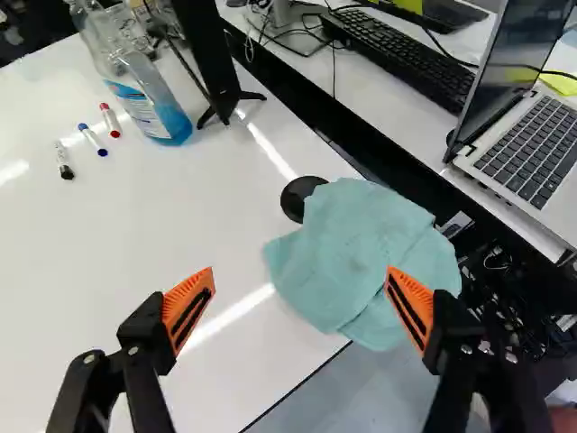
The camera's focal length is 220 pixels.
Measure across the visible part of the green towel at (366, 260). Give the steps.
Physical size ≈ 19.7 cm
Edges: (307, 319), (420, 207)
Size in the image = sqrt((420 - 307)^2 + (319 - 207)^2) = 159 px
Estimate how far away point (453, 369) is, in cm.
9.4
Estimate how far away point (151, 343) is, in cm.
10.6
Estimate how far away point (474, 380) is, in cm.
9.0
